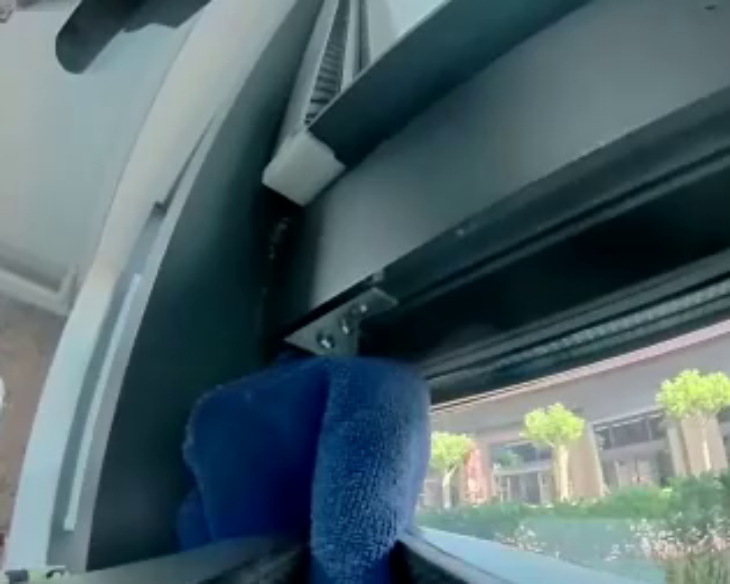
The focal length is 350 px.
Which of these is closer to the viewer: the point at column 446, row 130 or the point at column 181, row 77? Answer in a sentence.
Out of the point at column 446, row 130 and the point at column 181, row 77, closest to the camera is the point at column 446, row 130.
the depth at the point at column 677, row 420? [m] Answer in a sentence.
The distance from the camera to the point at column 677, row 420 comes out to 0.106 m.
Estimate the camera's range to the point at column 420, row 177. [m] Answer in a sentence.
The point at column 420, row 177 is at a depth of 0.108 m.
